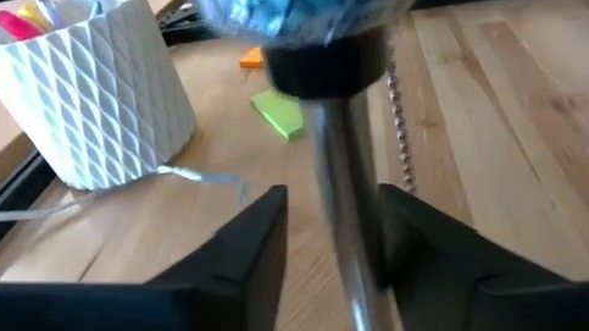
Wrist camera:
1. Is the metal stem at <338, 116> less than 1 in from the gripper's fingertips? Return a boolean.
False
